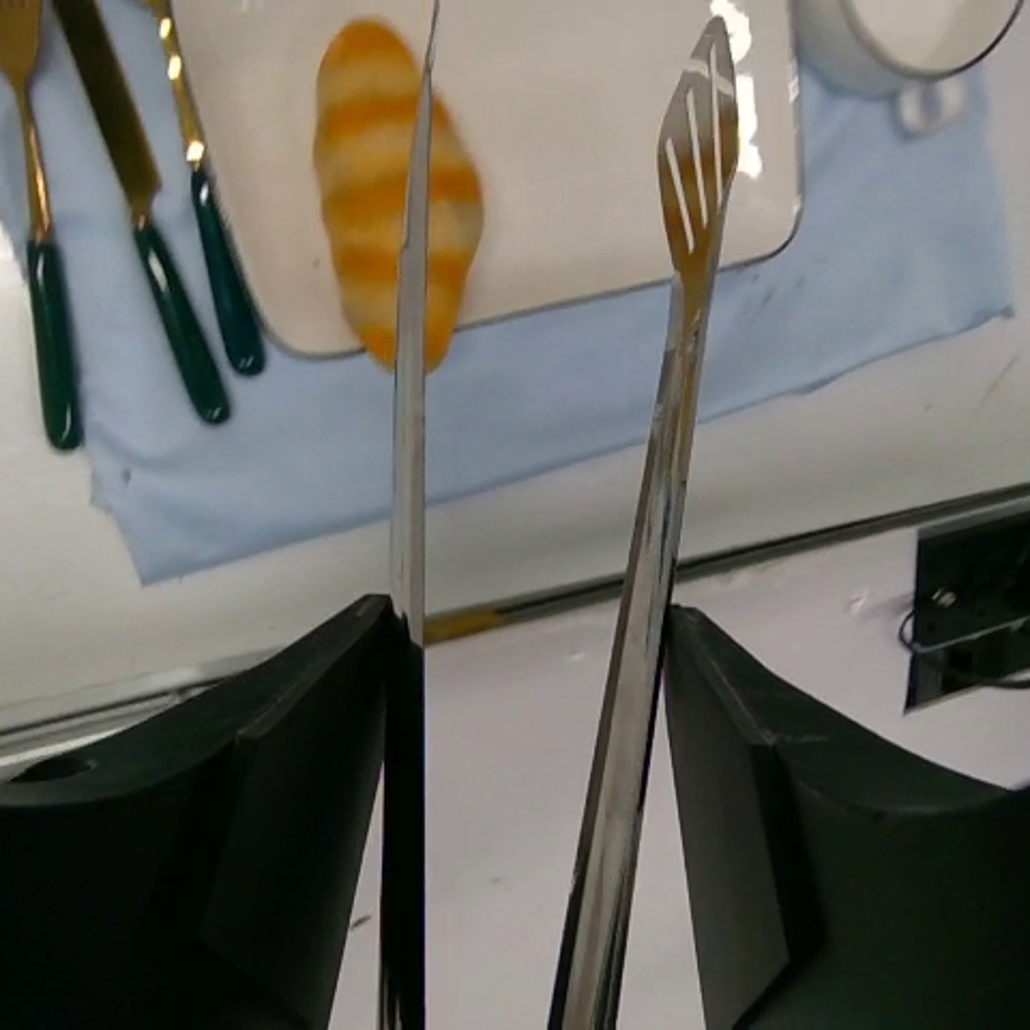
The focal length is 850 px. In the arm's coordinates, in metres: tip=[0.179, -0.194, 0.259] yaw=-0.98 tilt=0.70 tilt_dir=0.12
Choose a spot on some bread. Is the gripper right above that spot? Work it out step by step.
Bread: at (395, 194)
Spot straight below the gripper: (350, 419)
Error right in the image ≈ 0.016 m
Error up in the image ≈ 0.090 m
Image right, in the arm's axes = (cos(yaw), sin(yaw)) = (cos(-0.98), sin(-0.98)) = (0.557, -0.830)
Image up, in the arm's axes = (-sin(yaw), cos(yaw)) = (0.830, 0.557)
Move = error right × image right + error up × image up = 0.016 × (0.557, -0.830) + 0.090 × (0.830, 0.557) = (0.084, 0.037) m
New position = tip + move = (0.179, -0.194) + (0.084, 0.037) = (0.263, -0.157) m
Distance to move = √(0.084² + 0.037²) = 0.092 m
Lined up (within 0.02 m)? 0.092 ≥ 0.02, so no
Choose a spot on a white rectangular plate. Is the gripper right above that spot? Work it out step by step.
White rectangular plate: at (582, 129)
Spot straight below the gripper: (350, 419)
Error right in the image ≈ 0.103 m
Error up in the image ≈ 0.123 m
Image right, in the arm's axes = (cos(yaw), sin(yaw)) = (cos(-0.98), sin(-0.98)) = (0.557, -0.830)
Image up, in the arm's axes = (-sin(yaw), cos(yaw)) = (0.830, 0.557)
Move = error right × image right + error up × image up = 0.103 × (0.557, -0.830) + 0.123 × (0.830, 0.557) = (0.159, -0.017) m
New position = tip + move = (0.179, -0.194) + (0.159, -0.017) = (0.338, -0.211) m
Distance to move = √(0.159² + (-0.017)²) = 0.160 m
Lined up (within 0.02 m)? 0.160 ≥ 0.02, so no
